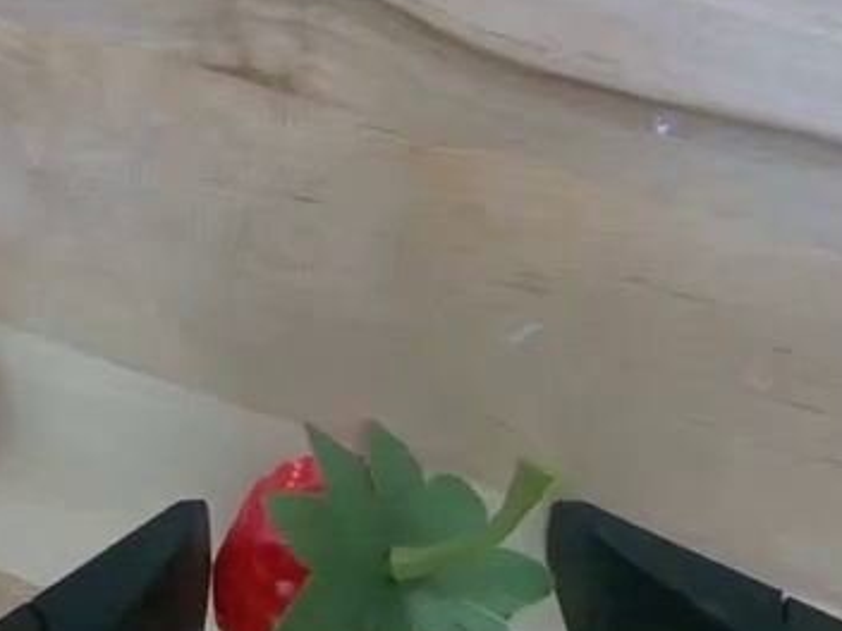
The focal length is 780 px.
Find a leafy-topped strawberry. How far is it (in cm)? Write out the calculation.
Location: (367, 567)
Edge pixels: (224, 547), (506, 621)
Apparent size = sqrt((506 - 224)**2 + (621 - 547)**2) = 292 px
True size ~ 3.7 cm
Distance from the camera = focal length * true size / apparent size = 780 * 3.7 / 292 = 9.9 cm
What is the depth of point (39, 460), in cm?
12.4
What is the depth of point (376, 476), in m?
0.107
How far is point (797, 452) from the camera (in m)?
0.098
